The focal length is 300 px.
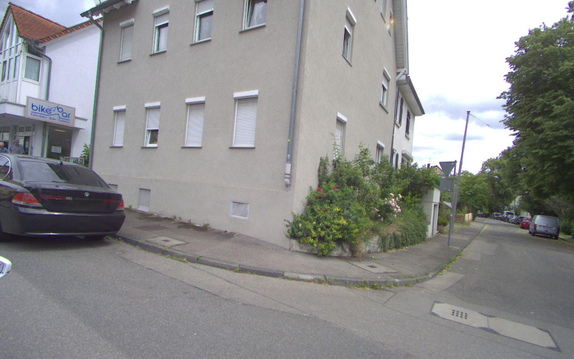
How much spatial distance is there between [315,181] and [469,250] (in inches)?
368

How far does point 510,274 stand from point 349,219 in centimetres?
505

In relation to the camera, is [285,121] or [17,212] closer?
[17,212]

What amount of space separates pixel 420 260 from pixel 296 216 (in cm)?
409

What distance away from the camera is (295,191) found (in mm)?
6656

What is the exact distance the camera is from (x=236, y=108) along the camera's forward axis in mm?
7838

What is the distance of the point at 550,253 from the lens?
45.8 feet

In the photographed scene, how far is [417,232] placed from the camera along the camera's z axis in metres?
12.5

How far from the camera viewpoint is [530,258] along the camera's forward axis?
11.4 metres

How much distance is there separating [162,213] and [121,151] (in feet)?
10.1

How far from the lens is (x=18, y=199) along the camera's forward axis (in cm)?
464

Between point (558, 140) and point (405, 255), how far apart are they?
17869mm

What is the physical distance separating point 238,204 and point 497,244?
1553cm

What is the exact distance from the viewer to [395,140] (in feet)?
49.6

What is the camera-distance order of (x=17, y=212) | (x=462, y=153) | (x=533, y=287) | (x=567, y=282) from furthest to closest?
(x=462, y=153)
(x=567, y=282)
(x=533, y=287)
(x=17, y=212)

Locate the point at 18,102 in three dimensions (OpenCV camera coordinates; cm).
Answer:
(-1289, -392, 1407)

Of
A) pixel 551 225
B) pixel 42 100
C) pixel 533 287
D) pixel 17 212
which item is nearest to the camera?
pixel 17 212

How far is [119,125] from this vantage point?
35.1 feet

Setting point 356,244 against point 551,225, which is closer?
point 356,244

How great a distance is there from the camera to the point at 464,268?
8389 millimetres

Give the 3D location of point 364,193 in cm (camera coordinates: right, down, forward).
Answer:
(222, 17, 857)

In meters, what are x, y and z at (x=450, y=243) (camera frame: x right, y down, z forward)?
(7.25, 2.39, 13.16)

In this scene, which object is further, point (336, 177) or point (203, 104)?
point (203, 104)
